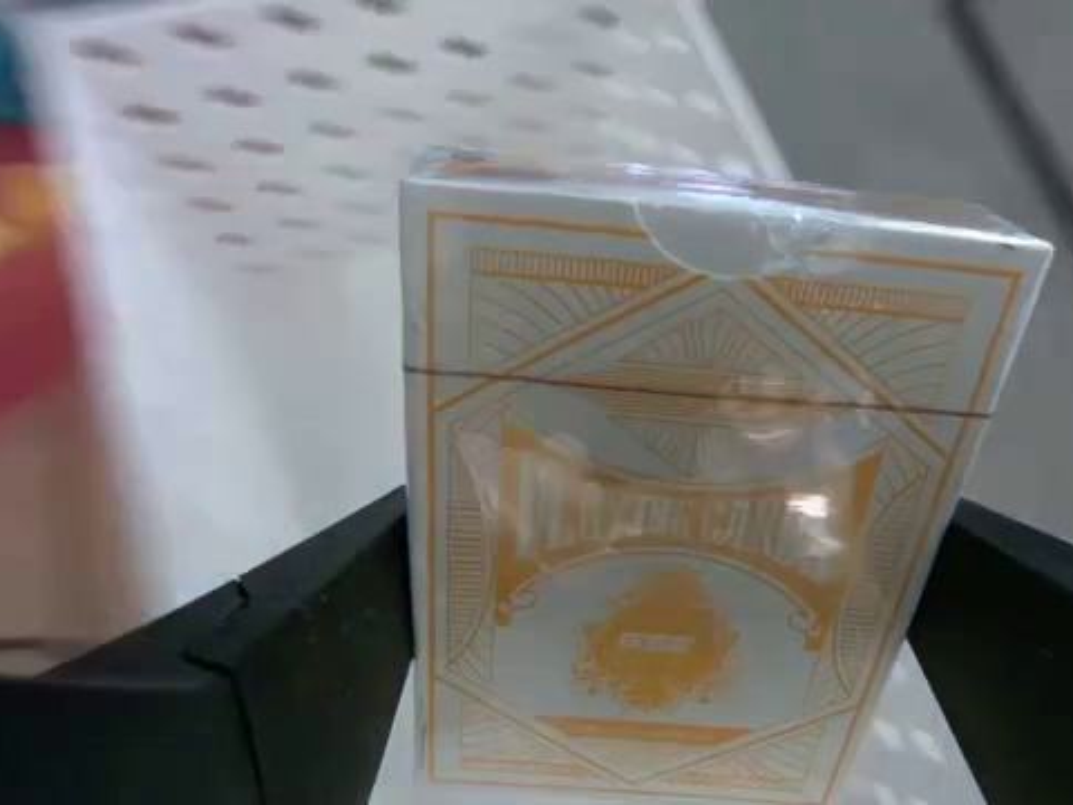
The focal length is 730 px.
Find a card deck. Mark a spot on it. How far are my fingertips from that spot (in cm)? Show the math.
Where the fingertips would meet: pixel (672, 524), depth ≈ 10.9 cm
Card deck: pixel (707, 468), depth ≈ 9.0 cm
Forward = object depth - fingertip depth = 9.0 - 10.9 = -1.9 cm
Right of the fingertips ≈ 0.2 cm
Down from the fingertips ≈ -1.0 cm
Distance = √(forward² + right² + down²) = √((-1.9)² + 0.2² + (-1.0)²) = 2.2 cm
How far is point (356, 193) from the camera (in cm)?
23.2
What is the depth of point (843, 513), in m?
0.09
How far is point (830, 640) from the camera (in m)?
0.10
